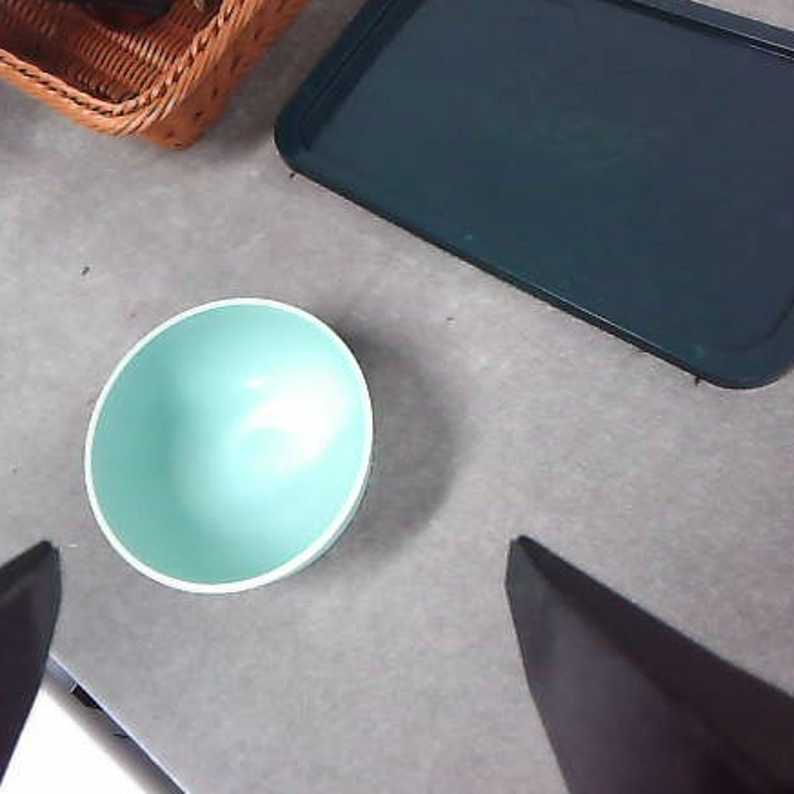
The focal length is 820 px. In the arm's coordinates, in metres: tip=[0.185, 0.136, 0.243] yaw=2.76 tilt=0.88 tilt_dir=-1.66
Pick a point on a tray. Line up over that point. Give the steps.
Tray: pixel (578, 144)
Going straight down, the gripper lands at: (468, 695)
Gap right in the image ≈ 0.072 m
Gap up in the image ≈ 0.236 m
Image right, in the arm's axes = (cos(yaw), sin(yaw)) = (cos(2.76), sin(2.76)) = (-0.928, 0.372)
Image up, in the arm's axes = (-sin(yaw), cos(yaw)) = (-0.372, -0.928)
Move = gap right · image right + gap up · image up = 0.072 · (-0.928, 0.372) + 0.236 · (-0.372, -0.928) = (-0.155, -0.192) m
Goal = tip + move = (0.185, 0.136) + (-0.155, -0.192) = (0.030, -0.056) m
Distance to move = √((-0.155)² + (-0.192)²) = 0.247 m
Lined up to begin with (within 0.02 m)? 0.247 ≥ 0.02, so no
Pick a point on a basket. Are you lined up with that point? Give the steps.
Basket: pixel (133, 29)
Going straight down, the gripper lands at: (468, 695)
Gap right in the image ≈ -0.159 m
Gap up in the image ≈ 0.365 m
Image right, in the arm's axes = (cos(yaw), sin(yaw)) = (cos(2.76), sin(2.76)) = (-0.928, 0.372)
Image up, in the arm's axes = (-sin(yaw), cos(yaw)) = (-0.372, -0.928)
Move = gap right · image right + gap up · image up = -0.159 · (-0.928, 0.372) + 0.365 · (-0.372, -0.928) = (0.012, -0.398) m
Goal = tip + move = (0.185, 0.136) + (0.012, -0.398) = (0.197, -0.262) m
Distance to move = √(0.012² + (-0.398)²) = 0.398 m
Lined up (within 0.02 m)? 0.398 ≥ 0.02, so no
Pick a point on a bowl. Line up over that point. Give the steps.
Bowl: pixel (229, 444)
Going straight down, the gripper lands at: (468, 695)
Gap right in the image ≈ -0.098 m
Gap up in the image ≈ 0.107 m
Image right, in the arm's axes = (cos(yaw), sin(yaw)) = (cos(2.76), sin(2.76)) = (-0.928, 0.372)
Image up, in the arm's axes = (-sin(yaw), cos(yaw)) = (-0.372, -0.928)
Move = gap right · image right + gap up · image up = -0.098 · (-0.928, 0.372) + 0.107 · (-0.372, -0.928) = (0.051, -0.136) m
Goal = tip + move = (0.185, 0.136) + (0.051, -0.136) = (0.236, 0.000) m
Distance to move = √(0.051² + (-0.136)²) = 0.145 m
Lined up to begin with (within 0.02 m)? 0.145 ≥ 0.02, so no
